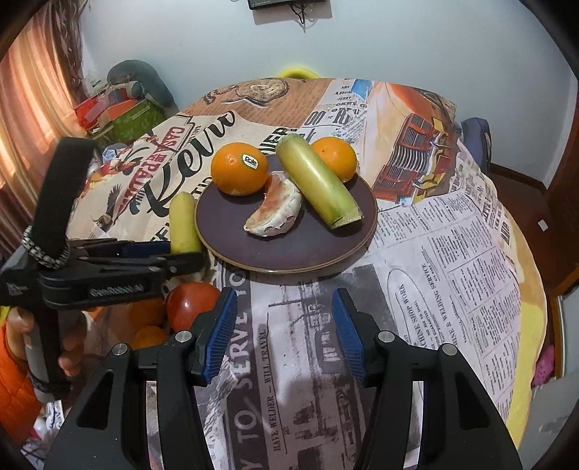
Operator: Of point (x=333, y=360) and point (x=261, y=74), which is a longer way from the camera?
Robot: Point (x=261, y=74)
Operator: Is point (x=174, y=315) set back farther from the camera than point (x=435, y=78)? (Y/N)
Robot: N
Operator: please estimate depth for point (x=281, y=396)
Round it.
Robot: 13 centimeters
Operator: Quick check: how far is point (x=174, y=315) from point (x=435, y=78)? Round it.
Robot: 145 centimeters
